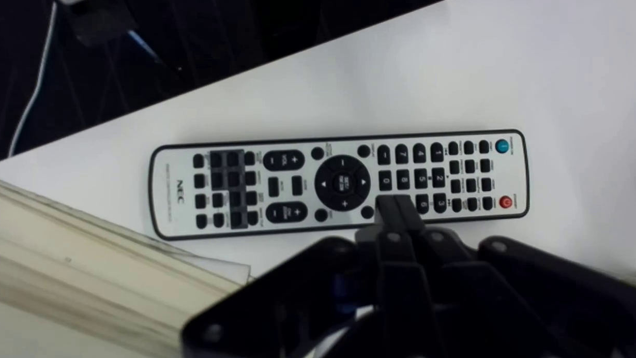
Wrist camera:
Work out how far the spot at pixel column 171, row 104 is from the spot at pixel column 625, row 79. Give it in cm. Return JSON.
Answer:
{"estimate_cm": 28.5}
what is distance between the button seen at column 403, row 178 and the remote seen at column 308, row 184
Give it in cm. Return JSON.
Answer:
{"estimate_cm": 5.2}
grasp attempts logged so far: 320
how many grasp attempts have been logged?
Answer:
320 grasp attempts
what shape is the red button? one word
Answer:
round
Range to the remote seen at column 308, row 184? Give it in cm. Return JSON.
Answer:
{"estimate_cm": 20.2}
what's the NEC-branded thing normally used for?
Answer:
It's used to control a screen or similar device from a distance.
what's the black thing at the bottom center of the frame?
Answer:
the gripper
